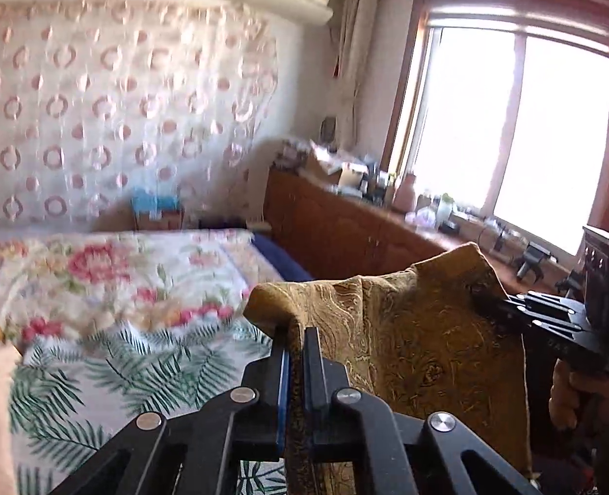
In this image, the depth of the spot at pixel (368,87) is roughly 1.95 meters.
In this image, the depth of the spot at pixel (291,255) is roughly 2.11 meters.
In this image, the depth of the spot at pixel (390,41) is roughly 1.74 meters.
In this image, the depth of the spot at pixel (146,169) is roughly 1.73 meters.
